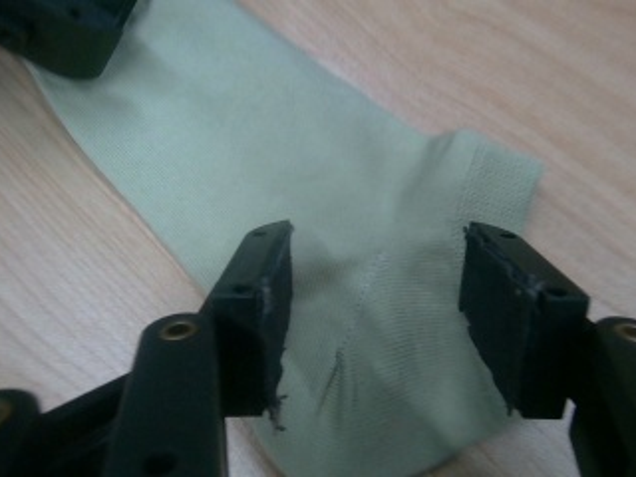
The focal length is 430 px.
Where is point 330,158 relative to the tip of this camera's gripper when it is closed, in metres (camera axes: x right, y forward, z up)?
(-0.010, 0.007, 0.029)

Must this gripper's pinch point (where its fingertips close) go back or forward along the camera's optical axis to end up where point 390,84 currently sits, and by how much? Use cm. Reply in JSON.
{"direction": "forward", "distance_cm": 2.7}

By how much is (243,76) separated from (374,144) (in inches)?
1.88

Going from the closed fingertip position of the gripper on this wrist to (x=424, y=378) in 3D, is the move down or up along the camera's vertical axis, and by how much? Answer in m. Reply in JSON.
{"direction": "down", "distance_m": 0.023}

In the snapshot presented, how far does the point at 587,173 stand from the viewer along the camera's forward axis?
0.125 meters

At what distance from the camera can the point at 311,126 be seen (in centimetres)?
13.1

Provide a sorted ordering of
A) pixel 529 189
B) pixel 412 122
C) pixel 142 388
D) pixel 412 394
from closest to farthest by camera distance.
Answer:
1. pixel 142 388
2. pixel 412 394
3. pixel 529 189
4. pixel 412 122

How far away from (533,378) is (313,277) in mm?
48

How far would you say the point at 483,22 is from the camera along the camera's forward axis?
14.7cm

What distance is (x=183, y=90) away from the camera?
138 mm

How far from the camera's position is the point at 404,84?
13.9cm

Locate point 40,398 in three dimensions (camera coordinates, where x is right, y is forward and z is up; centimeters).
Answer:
(-6.9, 10.9, -4.0)

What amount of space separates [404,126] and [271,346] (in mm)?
86

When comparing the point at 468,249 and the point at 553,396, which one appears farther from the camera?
the point at 468,249

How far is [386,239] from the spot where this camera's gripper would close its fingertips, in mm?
15

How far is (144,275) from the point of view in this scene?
0.120 m

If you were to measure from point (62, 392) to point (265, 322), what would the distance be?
0.072m

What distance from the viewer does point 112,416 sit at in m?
0.064

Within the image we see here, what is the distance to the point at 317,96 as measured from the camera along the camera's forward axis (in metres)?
0.136

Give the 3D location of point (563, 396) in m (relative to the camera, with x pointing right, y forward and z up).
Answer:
(0.041, 0.070, -0.026)

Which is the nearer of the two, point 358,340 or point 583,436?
point 583,436

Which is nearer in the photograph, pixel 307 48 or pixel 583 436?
pixel 583 436

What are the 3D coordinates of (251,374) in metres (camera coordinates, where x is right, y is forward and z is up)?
(-0.011, 0.072, -0.022)

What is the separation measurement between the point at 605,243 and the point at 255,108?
10.9cm

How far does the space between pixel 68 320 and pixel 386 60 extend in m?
0.123

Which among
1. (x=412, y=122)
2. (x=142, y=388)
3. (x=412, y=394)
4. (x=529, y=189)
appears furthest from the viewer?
(x=412, y=122)

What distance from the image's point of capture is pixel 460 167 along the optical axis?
100 mm
